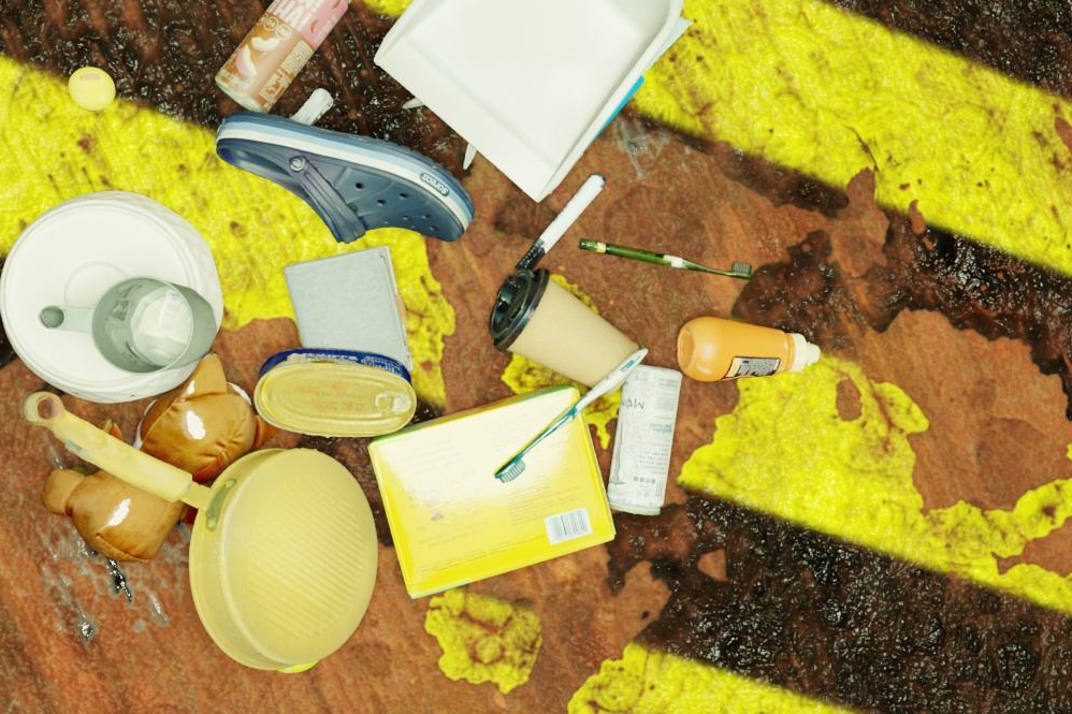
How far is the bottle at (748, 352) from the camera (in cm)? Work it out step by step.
Edge pixels: (676, 349), (820, 349)
True size across the line of sight ≈ 14.8 cm
Size in pixels = 820 − 676 = 144 px
Focal length ≈ 990 px
Depth = focal length × true size ÷ size in pixels = 990 × 14.8 ÷ 144 = 101.8 cm
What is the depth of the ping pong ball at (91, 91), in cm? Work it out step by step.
Edge pixels: (67, 88), (115, 88)
True size across the line of sight ≈ 4.6 cm
Size in pixels = 115 − 67 = 48 px
Depth = focal length × true size ÷ size in pixels = 990 × 4.6 ÷ 48 = 94.9 cm
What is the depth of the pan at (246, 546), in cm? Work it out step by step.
Edge pixels: (49, 392), (287, 673)
True size across the line of sight ≈ 31.9 cm
Size in pixels = √((287 − 49)² + (673 − 392)²) = 368 px
Depth = focal length × true size ÷ size in pixels = 990 × 31.9 ÷ 368 = 85.8 cm
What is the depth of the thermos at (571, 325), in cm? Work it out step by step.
Edge pixels: (500, 287), (608, 375)
True size across the line of sight ≈ 13.8 cm
Size in pixels = √((608 − 500)² + (375 − 287)²) = 139 px
Depth = focal length × true size ÷ size in pixels = 990 × 13.8 ÷ 139 = 98.3 cm
